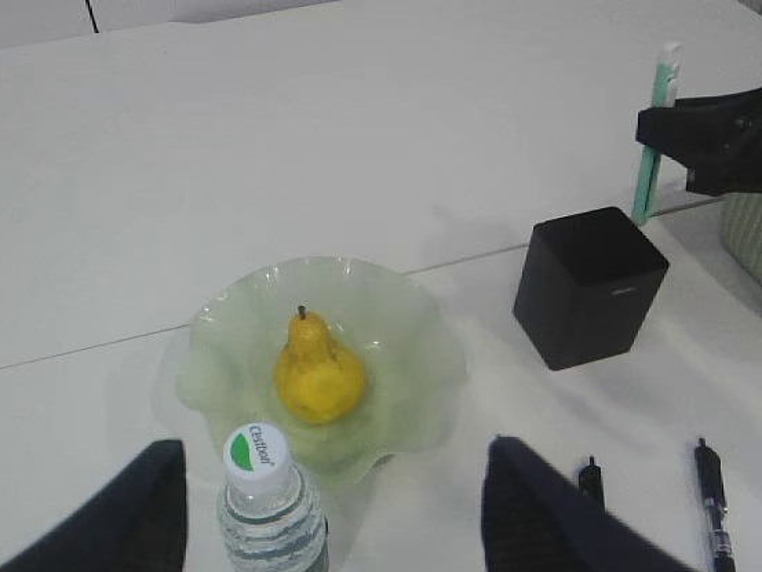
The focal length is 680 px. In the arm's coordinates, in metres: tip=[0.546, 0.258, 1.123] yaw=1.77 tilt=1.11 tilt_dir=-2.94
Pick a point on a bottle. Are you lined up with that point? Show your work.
Bottle: at (273, 524)
Spot straight below the gripper: below the image
Error right in the image ≈ -0.030 m
Error up in the image ≈ 0.095 m
Image right, in the arm's axes = (cos(yaw), sin(yaw)) = (cos(1.77), sin(1.77)) = (-0.198, 0.980)
Image up, in the arm's axes = (-sin(yaw), cos(yaw)) = (-0.980, -0.198)
Move = error right × image right + error up × image up = -0.030 × (-0.198, 0.980) + 0.095 × (-0.980, -0.198) = (-0.087, -0.048) m
Goal = tip + move = (0.546, 0.258) + (-0.087, -0.048) = (0.459, 0.210) m
Length of the move = √((-0.087)² + (-0.048)²) = 0.099 m
Lined up (within 0.02 m)? 0.099 ≥ 0.02, so no
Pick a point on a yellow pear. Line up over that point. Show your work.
Yellow pear: at (318, 375)
Spot straight below the gripper: below the image
Error right in the image ≈ -0.009 m
Error up in the image ≈ 0.243 m
Image right, in the arm's axes = (cos(yaw), sin(yaw)) = (cos(1.77), sin(1.77)) = (-0.198, 0.980)
Image up, in the arm's axes = (-sin(yaw), cos(yaw)) = (-0.980, -0.198)
Move = error right × image right + error up × image up = -0.009 × (-0.198, 0.980) + 0.243 × (-0.980, -0.198) = (-0.236, -0.057) m
Goal = tip + move = (0.546, 0.258) + (-0.236, -0.057) = (0.310, 0.201) m
Length of the move = √((-0.236)² + (-0.057)²) = 0.243 m
Lined up before moving (within 0.02 m)? 0.243 ≥ 0.02, so no
